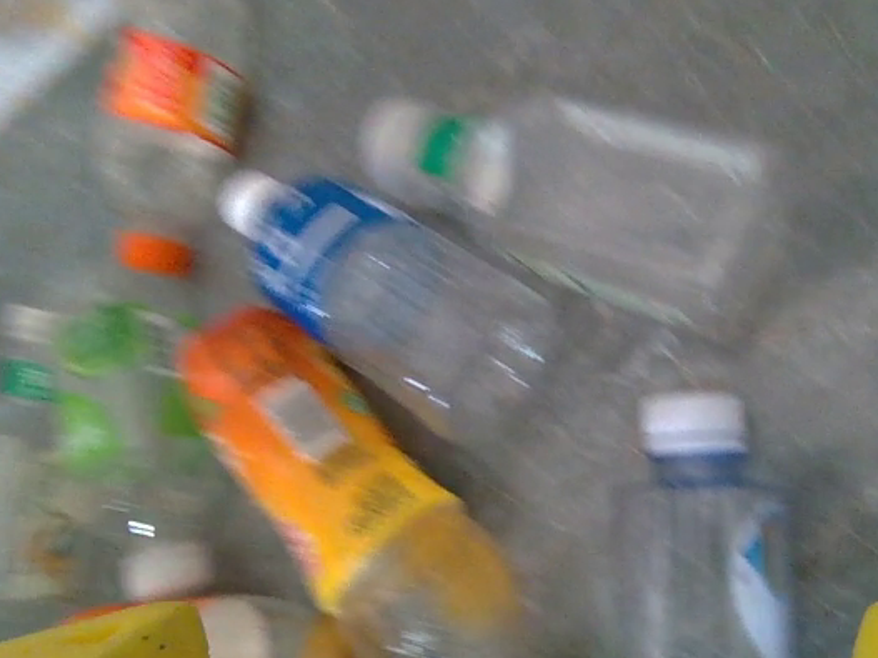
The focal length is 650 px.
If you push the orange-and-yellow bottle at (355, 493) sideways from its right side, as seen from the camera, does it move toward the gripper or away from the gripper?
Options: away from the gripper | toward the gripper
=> away from the gripper
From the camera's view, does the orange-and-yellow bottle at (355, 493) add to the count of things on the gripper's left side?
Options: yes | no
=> yes
